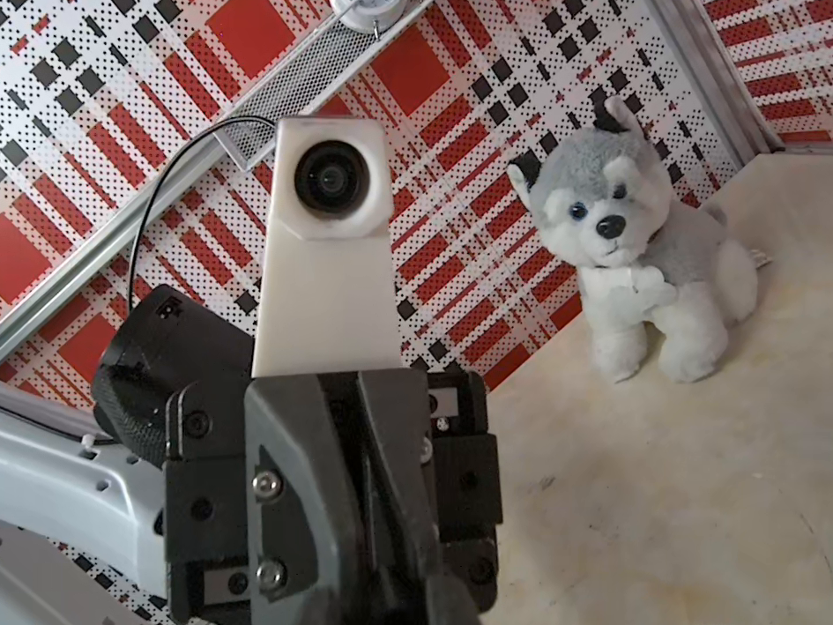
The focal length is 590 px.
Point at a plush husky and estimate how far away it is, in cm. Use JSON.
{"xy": [656, 256], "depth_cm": 49.8}
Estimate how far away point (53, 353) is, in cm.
69.8
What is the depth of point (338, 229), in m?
0.18
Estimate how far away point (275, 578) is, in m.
0.15
